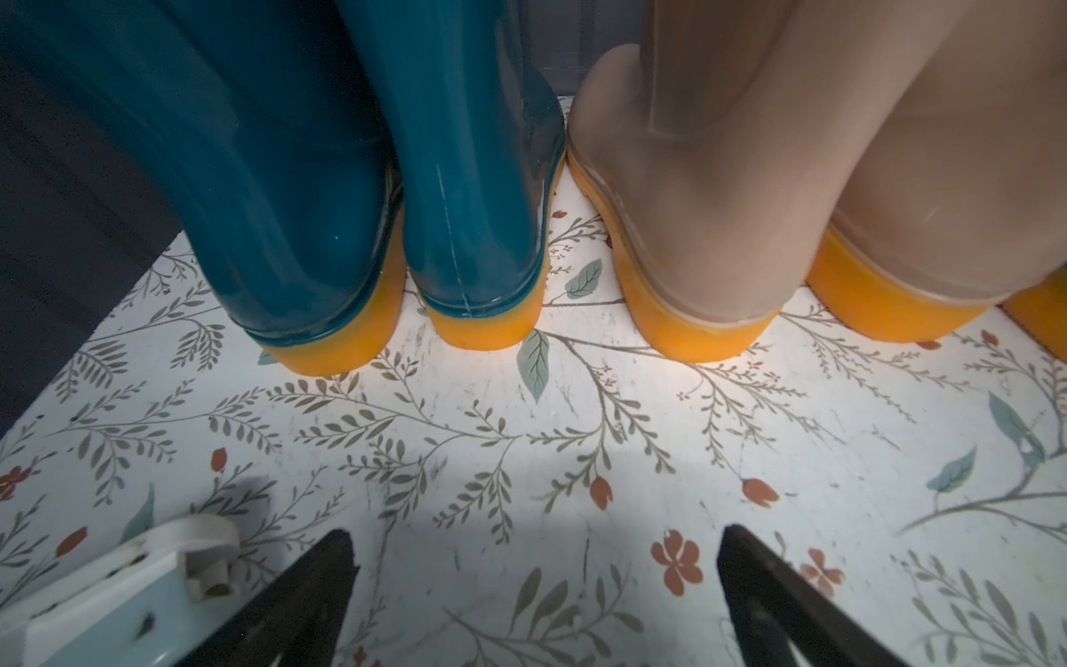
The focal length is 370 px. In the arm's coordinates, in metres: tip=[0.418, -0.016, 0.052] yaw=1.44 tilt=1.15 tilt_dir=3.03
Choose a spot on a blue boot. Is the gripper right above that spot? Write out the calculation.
Blue boot: at (472, 112)
Going straight down, the gripper lands at: (539, 569)
Error right in the image ≈ -0.012 m
Error up in the image ≈ 0.080 m
Image right, in the arm's axes = (cos(yaw), sin(yaw)) = (cos(1.44), sin(1.44)) = (0.130, 0.991)
Image up, in the arm's axes = (-sin(yaw), cos(yaw)) = (-0.991, 0.130)
Move = error right * image right + error up * image up = -0.012 * (0.130, 0.991) + 0.080 * (-0.991, 0.130) = (-0.081, -0.001) m
Target = tip + move = (0.418, -0.016) + (-0.081, -0.001) = (0.337, -0.017) m
Distance to move = sqrt((-0.081)^2 + (-0.001)^2) = 0.081 m
Lined up (within 0.02 m)? 0.081 >= 0.02, so no
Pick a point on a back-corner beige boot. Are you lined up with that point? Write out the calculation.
Back-corner beige boot: at (728, 119)
Going straight down, the gripper lands at: (539, 569)
Error right in the image ≈ 0.056 m
Error up in the image ≈ 0.085 m
Image right, in the arm's axes = (cos(yaw), sin(yaw)) = (cos(1.44), sin(1.44)) = (0.130, 0.991)
Image up, in the arm's axes = (-sin(yaw), cos(yaw)) = (-0.991, 0.130)
Move = error right * image right + error up * image up = 0.056 * (0.130, 0.991) + 0.085 * (-0.991, 0.130) = (-0.077, 0.067) m
Target = tip + move = (0.418, -0.016) + (-0.077, 0.067) = (0.341, 0.051) m
Distance to move = sqrt((-0.077)^2 + 0.067^2) = 0.102 m
Lined up (within 0.02 m)? 0.102 >= 0.02, so no
